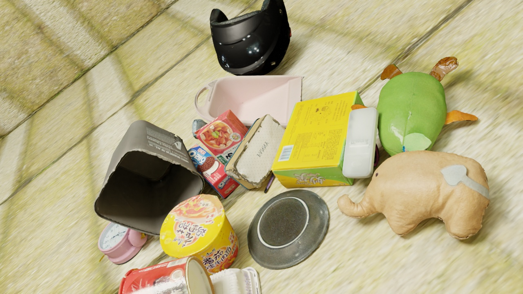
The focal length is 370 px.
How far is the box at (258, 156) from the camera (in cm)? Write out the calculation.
Edge pixels: (278, 122), (239, 183)
Real size ≈ 16.8 cm
Apparent size = √((278 − 239)² + (183 − 122)²) = 72 px
Distance = focal length × real size / apparent size = 370 × 16.8 / 72 = 86.3 cm
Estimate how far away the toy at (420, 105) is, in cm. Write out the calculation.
Edge pixels: (378, 117), (477, 117)
Real size ≈ 19.1 cm
Apparent size = 477 − 378 = 99 px
Distance = focal length × real size / apparent size = 370 × 19.1 / 99 = 71.4 cm
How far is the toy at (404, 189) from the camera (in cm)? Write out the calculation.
Edge pixels: (338, 198), (486, 208)
Real size ≈ 24.0 cm
Apparent size = √((486 − 338)² + (208 − 198)²) = 148 px
Distance = focal length × real size / apparent size = 370 × 24.0 / 148 = 60.0 cm
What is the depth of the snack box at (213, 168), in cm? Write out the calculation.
Edge pixels: (192, 146), (231, 192)
Real size ≈ 15.5 cm
Apparent size = √((231 − 192)² + (192 − 146)²) = 60 px
Distance = focal length × real size / apparent size = 370 × 15.5 / 60 = 95.6 cm
